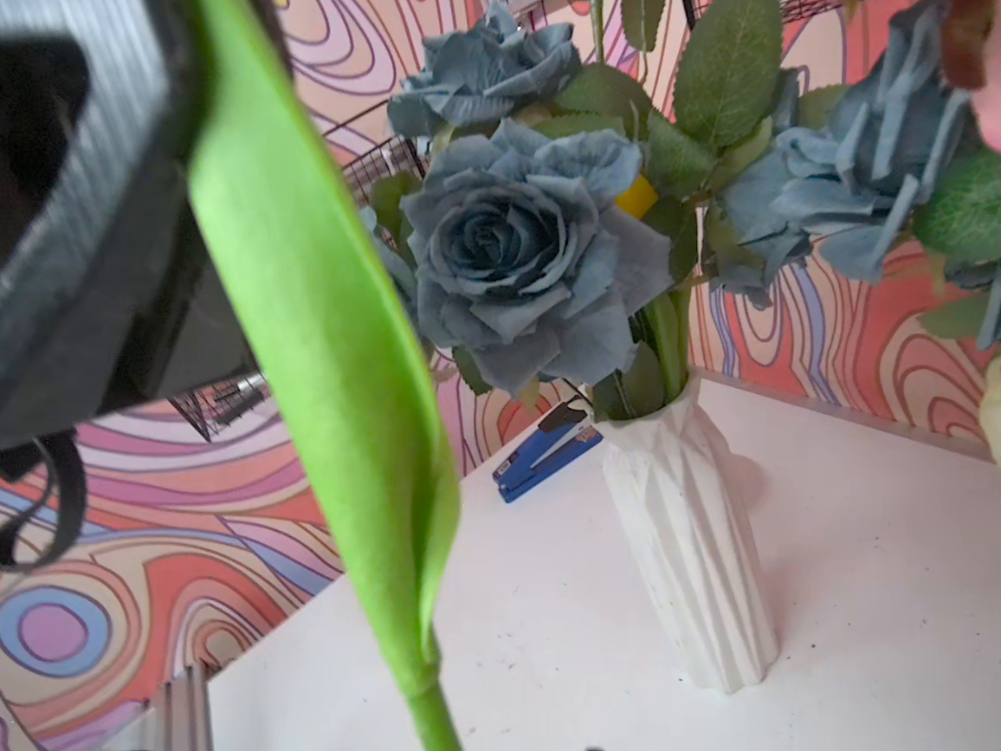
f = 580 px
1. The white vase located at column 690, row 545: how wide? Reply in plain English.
Roughly 3in.
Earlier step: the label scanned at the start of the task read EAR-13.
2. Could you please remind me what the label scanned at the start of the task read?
EAR-13
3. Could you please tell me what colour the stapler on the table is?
The stapler is mainly blue.
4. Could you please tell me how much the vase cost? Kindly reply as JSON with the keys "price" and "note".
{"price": null, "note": "The price of the vase can't be told from the photo."}
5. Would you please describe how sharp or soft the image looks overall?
Somewhat soft and slightly blurry
